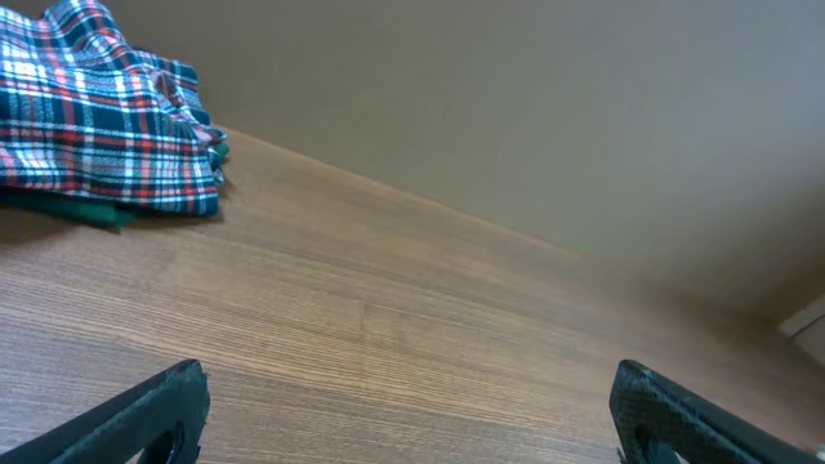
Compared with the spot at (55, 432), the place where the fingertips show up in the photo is higher.
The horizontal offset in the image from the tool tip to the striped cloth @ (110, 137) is 0.229 m left.
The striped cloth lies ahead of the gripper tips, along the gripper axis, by 0.241 m.
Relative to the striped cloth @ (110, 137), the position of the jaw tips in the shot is lower.
